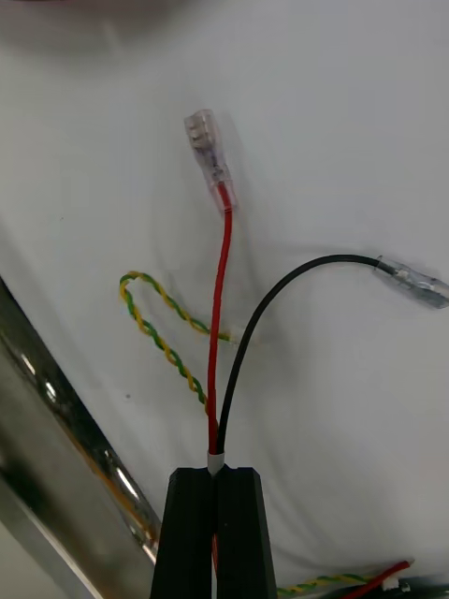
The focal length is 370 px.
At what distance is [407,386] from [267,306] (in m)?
0.050

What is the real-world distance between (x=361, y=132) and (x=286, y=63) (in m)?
0.024

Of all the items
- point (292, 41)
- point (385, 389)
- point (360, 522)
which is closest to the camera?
point (292, 41)

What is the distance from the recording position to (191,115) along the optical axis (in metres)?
0.090

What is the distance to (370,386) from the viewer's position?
11.2cm

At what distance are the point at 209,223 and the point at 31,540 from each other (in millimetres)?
106

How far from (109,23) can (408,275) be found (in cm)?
9.7

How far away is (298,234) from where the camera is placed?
0.321 feet

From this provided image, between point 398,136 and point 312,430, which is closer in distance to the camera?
point 398,136

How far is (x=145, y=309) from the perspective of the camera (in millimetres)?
110

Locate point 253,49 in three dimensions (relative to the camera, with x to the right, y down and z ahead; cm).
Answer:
(0.8, -5.8, 8.4)

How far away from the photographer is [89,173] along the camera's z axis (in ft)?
0.321

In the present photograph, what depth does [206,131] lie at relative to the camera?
0.299 feet

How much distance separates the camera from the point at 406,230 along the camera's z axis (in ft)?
0.311

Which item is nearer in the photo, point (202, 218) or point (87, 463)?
point (202, 218)

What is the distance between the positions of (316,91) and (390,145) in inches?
0.87

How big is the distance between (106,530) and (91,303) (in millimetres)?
78

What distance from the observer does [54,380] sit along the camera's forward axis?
11.9 centimetres

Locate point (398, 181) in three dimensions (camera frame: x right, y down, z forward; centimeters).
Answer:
(4.5, -2.9, 9.1)

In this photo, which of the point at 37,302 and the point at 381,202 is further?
the point at 37,302

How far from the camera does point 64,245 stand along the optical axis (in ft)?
0.348

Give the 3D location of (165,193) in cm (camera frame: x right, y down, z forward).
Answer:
(-1.4, -2.8, 9.8)

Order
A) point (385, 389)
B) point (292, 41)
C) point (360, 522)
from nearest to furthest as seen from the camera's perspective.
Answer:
point (292, 41), point (385, 389), point (360, 522)
